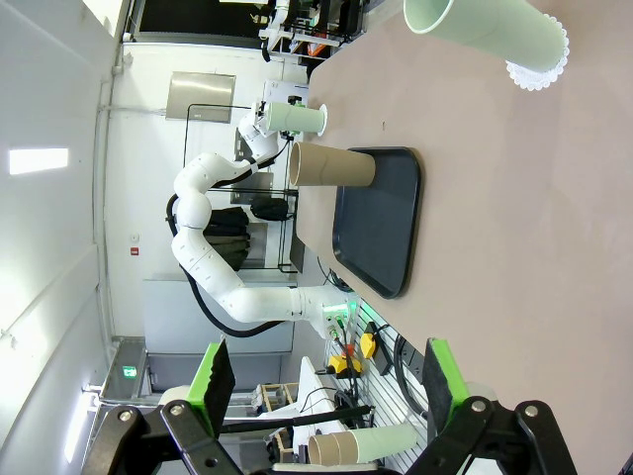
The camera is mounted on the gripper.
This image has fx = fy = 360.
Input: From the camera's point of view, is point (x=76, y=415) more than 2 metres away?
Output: Yes.
